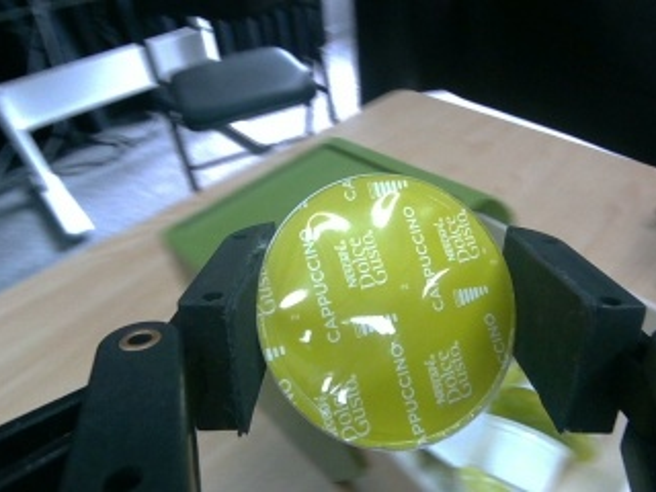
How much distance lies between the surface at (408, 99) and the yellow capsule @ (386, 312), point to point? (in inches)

23.5in

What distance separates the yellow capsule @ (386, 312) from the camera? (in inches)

3.4in

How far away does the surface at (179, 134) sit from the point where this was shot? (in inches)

45.2in

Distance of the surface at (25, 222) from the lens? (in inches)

60.9in

